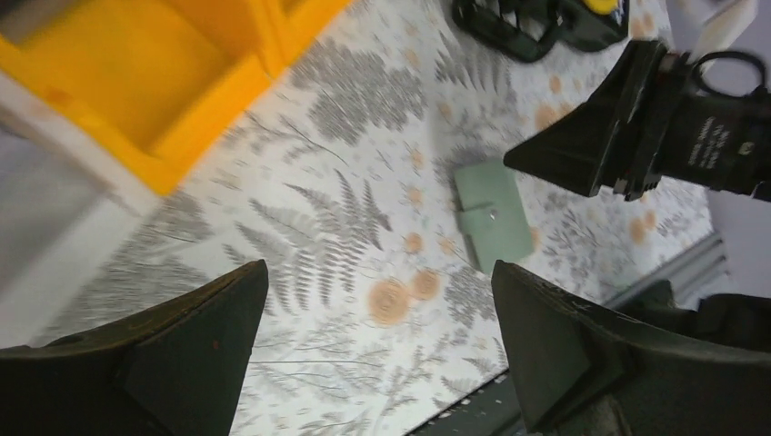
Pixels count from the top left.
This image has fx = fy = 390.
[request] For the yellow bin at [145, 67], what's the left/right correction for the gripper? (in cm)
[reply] 15.6 centimetres to the left.
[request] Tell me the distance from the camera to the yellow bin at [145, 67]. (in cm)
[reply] 25.3 centimetres.
